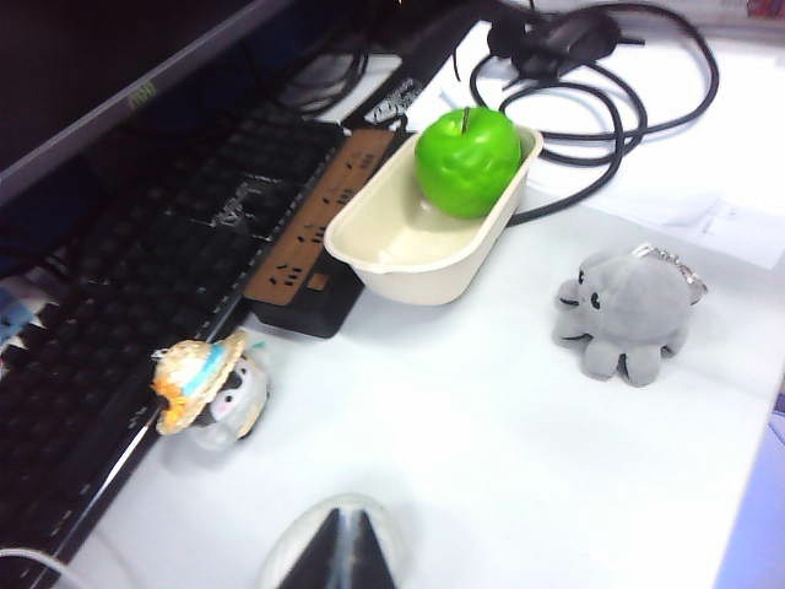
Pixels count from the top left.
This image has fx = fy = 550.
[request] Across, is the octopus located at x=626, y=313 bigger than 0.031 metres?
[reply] yes
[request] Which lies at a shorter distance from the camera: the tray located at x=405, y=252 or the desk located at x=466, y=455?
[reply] the desk
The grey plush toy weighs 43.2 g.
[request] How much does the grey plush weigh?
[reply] 43.2 g
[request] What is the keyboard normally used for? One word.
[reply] Typing
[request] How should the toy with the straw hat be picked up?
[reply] Grip it gently around the body so the hat isn't crushed or pulled off.
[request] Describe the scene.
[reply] A white desk holds a cream container with a green apple in it, a grey octopus plush and a small toy in a straw hat. A black keyboard and a power strip lie along the left side, under the edge of a monitor. Black cables and white papers are at the back.
